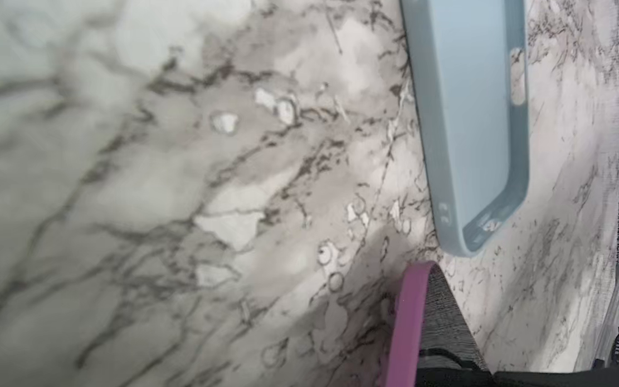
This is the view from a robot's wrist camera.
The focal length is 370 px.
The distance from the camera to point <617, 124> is 38 centimetres.
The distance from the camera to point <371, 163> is 10 centimetres.
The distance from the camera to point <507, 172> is 17 centimetres.
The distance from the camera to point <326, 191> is 9 centimetres.
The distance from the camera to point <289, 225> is 9 centimetres.
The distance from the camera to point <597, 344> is 37 centimetres.
